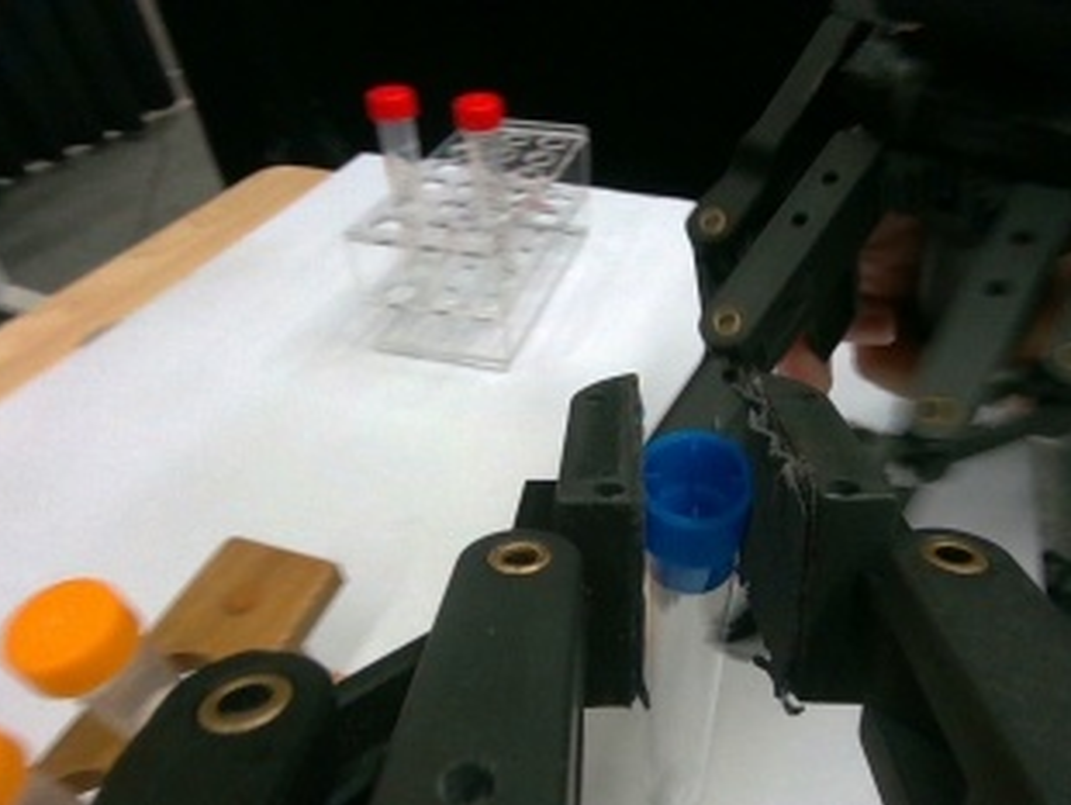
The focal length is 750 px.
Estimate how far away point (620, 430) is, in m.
0.087
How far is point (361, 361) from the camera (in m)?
0.409
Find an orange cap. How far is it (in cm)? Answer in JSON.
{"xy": [70, 637], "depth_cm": 14.2}
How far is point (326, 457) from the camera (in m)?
0.355
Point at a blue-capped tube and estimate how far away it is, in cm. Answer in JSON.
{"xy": [696, 461], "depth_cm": 9.2}
